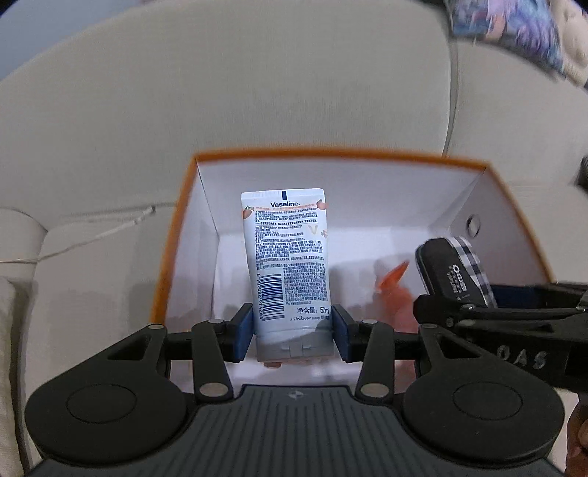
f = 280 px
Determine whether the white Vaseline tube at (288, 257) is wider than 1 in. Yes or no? Yes.
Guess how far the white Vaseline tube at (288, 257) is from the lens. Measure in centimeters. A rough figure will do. 15 cm.
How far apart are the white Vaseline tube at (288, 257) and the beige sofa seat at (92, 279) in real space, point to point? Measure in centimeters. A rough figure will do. 30 cm.
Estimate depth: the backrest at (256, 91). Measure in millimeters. 310 mm.
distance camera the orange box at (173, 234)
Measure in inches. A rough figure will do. 7 in.
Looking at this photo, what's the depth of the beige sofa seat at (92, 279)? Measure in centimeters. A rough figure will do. 29 cm.
